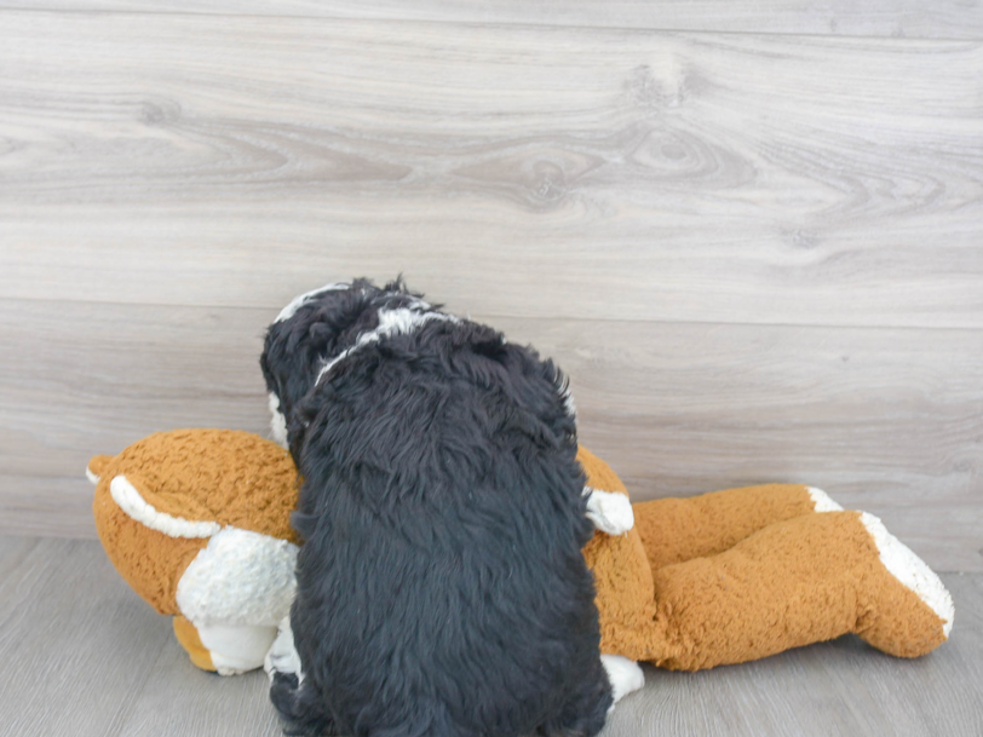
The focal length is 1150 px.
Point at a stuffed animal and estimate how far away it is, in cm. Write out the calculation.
Pixel: (632, 557)
Edge pixels: (99, 527), (947, 593)
Span in the image = √((947 − 99)² + (593 − 527)²) = 851 px
Real span ≈ 52.0 cm
Distance from the camera = focal length × real span ÷ span in the image = 1150 × 52.0 ÷ 851 = 70.3 cm
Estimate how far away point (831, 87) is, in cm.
75.8
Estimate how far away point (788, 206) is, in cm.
77.9
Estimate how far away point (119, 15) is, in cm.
76.4
